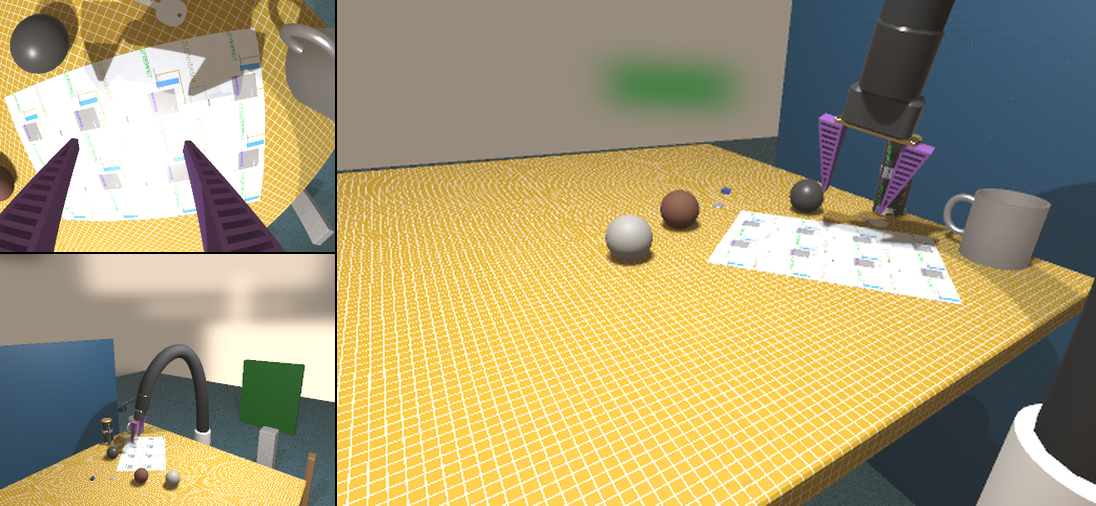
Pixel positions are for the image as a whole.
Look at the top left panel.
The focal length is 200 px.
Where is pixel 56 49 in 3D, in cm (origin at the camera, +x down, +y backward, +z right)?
(-6.2, -13.1, -8.7)

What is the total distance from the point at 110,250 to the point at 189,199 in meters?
0.183

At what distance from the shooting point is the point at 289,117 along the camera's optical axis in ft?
0.637

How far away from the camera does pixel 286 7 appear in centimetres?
15.1

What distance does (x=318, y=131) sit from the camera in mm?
201

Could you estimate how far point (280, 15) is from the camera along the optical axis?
0.154 meters

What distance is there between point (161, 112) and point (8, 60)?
7.51 inches

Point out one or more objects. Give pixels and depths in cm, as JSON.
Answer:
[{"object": "mug", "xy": [331, 73], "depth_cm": 10.8}, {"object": "ball", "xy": [39, 43], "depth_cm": 11.7}, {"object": "key", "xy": [166, 9], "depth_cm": 15.4}]

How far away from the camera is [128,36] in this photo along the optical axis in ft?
0.541

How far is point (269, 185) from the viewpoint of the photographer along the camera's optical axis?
0.228 m

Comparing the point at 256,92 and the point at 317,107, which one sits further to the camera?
the point at 256,92

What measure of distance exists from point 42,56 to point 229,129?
0.612ft

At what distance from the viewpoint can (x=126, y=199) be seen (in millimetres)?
237

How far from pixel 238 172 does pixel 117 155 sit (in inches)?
5.58

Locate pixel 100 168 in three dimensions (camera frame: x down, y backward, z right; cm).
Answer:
(5.1, -21.9, -7.9)

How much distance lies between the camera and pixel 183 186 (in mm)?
227
